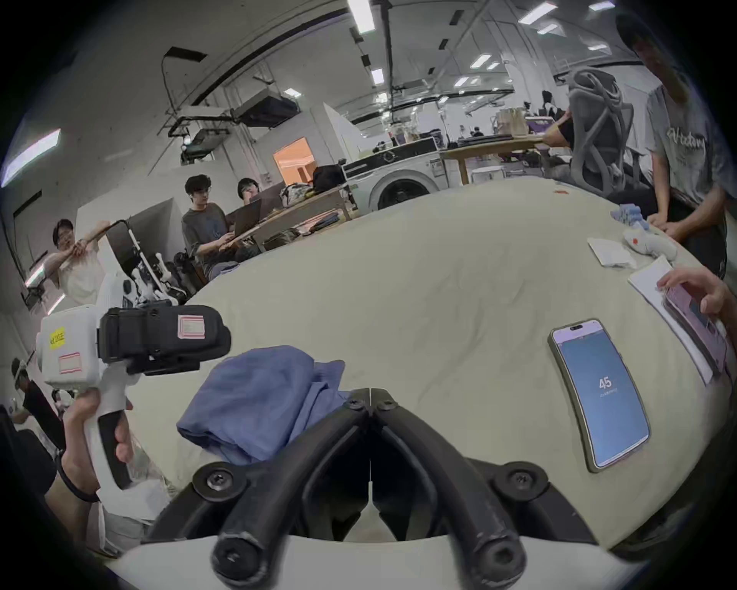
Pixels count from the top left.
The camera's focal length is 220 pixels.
1. camera to the spot at (359,121) distance pls
Measure in inches. Leave out the unit.
241.0
2. camera to the spot at (399,134) distance pls
Measure in inches. Leave out the unit.
44.3
3. camera to the spot at (356,305) distance pls
Measure in inches. Leave out the unit.
14.5
4. camera to the spot at (359,168) distance pls
Measure in inches. Leave out the unit.
46.2
